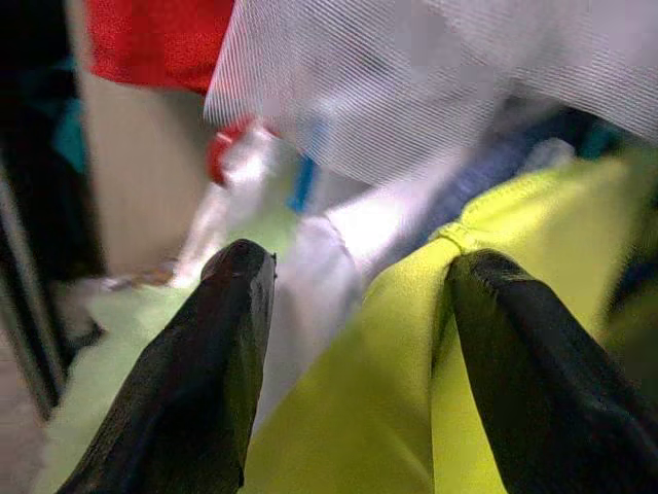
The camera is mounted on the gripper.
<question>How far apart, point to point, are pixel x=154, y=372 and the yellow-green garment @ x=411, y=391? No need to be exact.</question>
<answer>~2 in</answer>
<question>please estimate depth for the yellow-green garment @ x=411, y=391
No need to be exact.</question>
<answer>~4 in</answer>
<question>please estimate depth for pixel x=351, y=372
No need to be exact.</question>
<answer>~4 in</answer>
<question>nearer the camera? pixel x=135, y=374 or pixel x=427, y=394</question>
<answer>pixel x=135, y=374</answer>
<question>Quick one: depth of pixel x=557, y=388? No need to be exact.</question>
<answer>~2 in</answer>
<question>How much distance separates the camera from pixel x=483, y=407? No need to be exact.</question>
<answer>~3 in</answer>
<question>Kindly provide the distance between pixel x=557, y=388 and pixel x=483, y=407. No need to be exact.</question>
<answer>~1 in</answer>
